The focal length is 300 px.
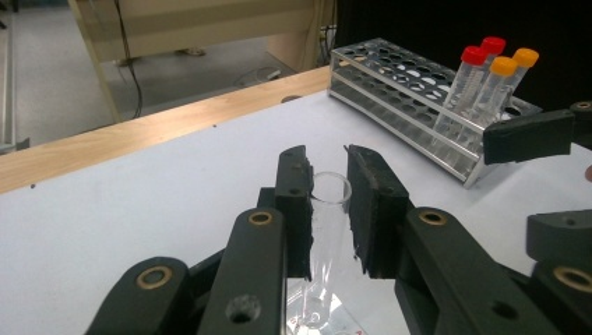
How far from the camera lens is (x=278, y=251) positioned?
62 millimetres

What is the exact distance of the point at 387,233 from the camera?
3.20 inches

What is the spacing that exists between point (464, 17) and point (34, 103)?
2.081m

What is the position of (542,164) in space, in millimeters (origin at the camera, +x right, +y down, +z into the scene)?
(312, -5, 380)

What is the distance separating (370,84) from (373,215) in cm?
37.6

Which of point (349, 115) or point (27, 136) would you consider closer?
point (349, 115)

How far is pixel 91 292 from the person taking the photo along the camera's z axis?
230 millimetres

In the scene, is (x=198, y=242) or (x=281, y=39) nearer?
(x=198, y=242)

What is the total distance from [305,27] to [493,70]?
1606 mm

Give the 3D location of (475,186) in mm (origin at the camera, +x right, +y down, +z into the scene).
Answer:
(204, 21, 343)

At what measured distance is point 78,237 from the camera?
0.264 metres

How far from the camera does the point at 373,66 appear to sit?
1.324 feet

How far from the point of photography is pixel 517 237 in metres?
0.292

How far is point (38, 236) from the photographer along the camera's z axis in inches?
10.32

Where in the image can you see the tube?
(328, 231)

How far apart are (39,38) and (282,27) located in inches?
78.38

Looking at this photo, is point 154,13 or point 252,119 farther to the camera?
point 154,13

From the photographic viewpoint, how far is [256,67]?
216.7cm
